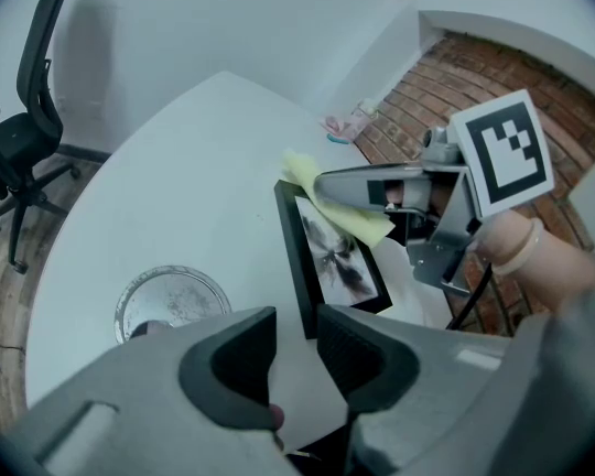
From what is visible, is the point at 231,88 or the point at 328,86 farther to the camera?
the point at 328,86

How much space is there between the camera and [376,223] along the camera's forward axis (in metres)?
0.156

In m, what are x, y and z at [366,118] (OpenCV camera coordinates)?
(0.262, -0.449, 0.514)

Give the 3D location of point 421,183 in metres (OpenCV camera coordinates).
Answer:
(0.090, -0.039, 0.101)

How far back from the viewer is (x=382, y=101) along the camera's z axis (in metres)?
0.548

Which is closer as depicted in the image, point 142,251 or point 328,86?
point 142,251

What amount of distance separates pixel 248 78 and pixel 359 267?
0.762 metres

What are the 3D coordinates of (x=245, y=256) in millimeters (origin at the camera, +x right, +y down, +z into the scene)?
(-39, 14, 120)

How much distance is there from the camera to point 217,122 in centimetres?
19.3

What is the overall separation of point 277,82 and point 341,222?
0.695 metres

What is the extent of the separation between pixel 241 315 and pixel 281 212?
10.0 cm

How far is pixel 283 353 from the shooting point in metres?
0.098

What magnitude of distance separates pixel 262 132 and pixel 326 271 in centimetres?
24.3

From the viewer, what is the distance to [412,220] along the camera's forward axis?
13.8cm

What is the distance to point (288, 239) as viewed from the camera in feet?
0.478

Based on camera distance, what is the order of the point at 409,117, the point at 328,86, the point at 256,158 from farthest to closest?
the point at 328,86, the point at 409,117, the point at 256,158

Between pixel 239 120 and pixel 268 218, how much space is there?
202 mm

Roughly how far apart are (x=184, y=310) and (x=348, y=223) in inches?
6.20

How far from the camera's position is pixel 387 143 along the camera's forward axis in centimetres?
52.7

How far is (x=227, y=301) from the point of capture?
3.82 inches

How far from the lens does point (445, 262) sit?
0.109 meters

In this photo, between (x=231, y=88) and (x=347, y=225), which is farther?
(x=231, y=88)

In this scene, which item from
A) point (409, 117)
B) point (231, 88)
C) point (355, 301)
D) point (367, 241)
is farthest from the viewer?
point (409, 117)
